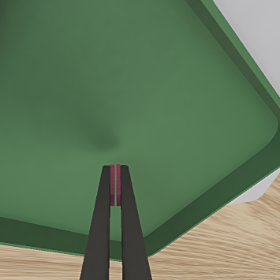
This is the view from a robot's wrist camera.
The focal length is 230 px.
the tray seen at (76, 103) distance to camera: 0.116 m
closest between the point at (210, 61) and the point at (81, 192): the point at (210, 61)
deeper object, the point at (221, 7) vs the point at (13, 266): the point at (13, 266)
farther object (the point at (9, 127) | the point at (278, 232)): the point at (278, 232)
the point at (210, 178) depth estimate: 0.200 m
